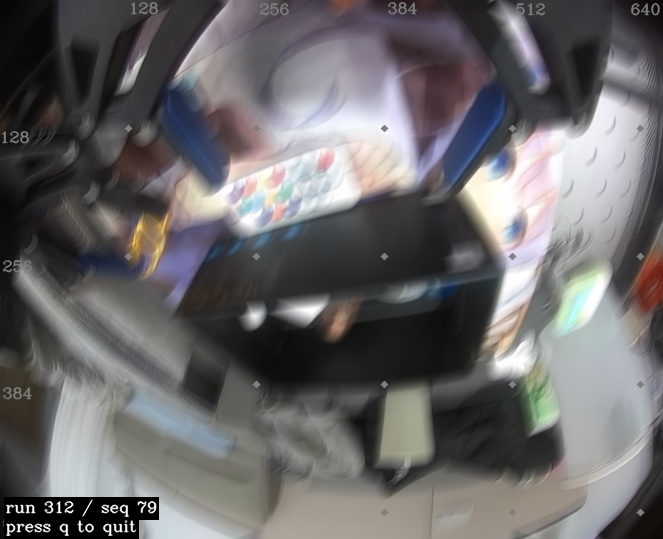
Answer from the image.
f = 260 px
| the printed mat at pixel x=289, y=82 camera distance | 10.5 centimeters |
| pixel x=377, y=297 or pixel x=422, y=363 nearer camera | Pixel x=422, y=363 |
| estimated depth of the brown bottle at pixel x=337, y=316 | 19.4 centimeters |
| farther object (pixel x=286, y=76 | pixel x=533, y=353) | Pixel x=533, y=353 |
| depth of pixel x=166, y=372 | 60.8 centimeters |
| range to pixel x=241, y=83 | 10.6 centimeters |
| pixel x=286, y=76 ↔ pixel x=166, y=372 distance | 82.5 centimeters |
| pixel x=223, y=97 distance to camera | 11.0 centimeters |
